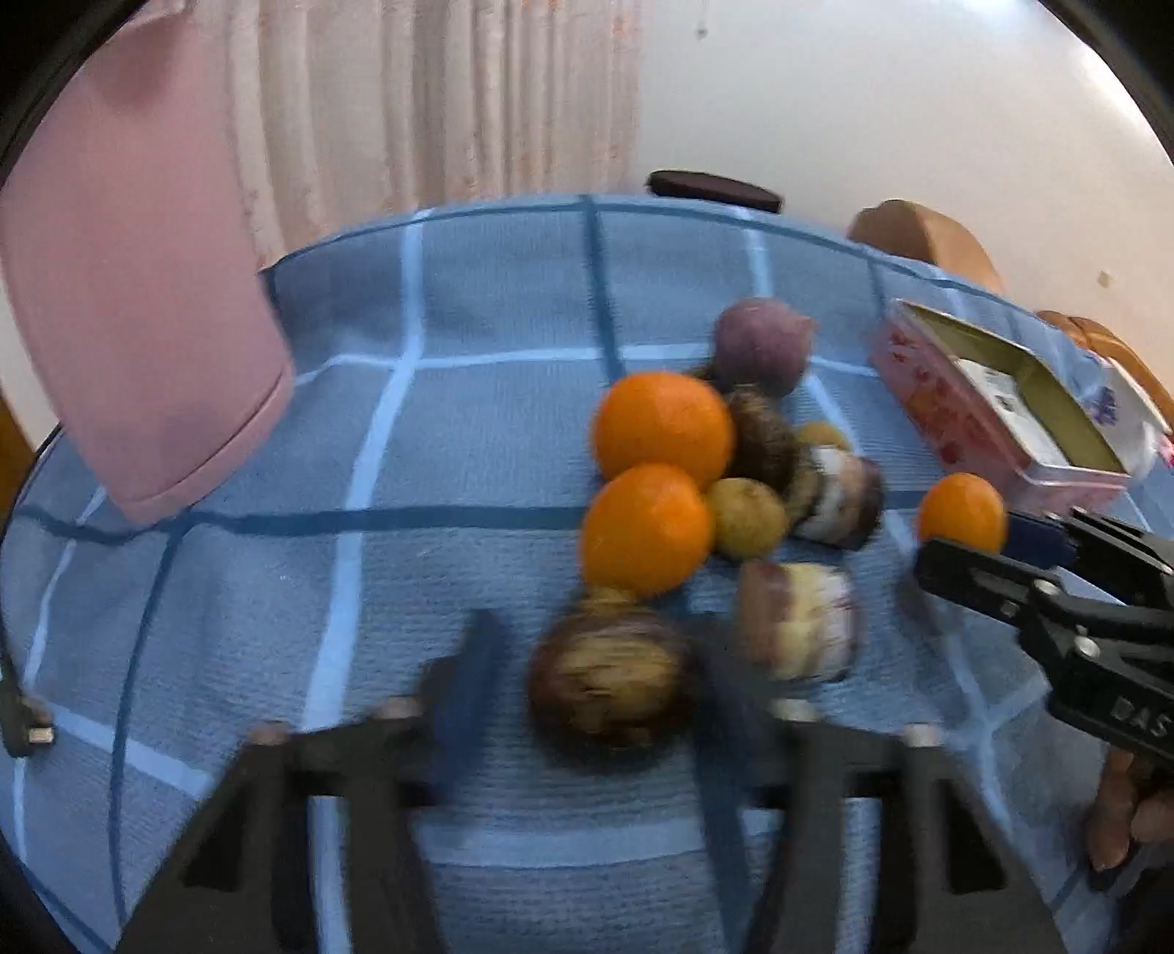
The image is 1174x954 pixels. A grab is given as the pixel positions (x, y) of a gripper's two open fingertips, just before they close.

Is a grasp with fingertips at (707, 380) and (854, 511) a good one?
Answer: No

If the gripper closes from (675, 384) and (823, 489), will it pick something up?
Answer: No

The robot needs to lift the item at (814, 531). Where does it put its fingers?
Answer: [[578, 430], [748, 599]]

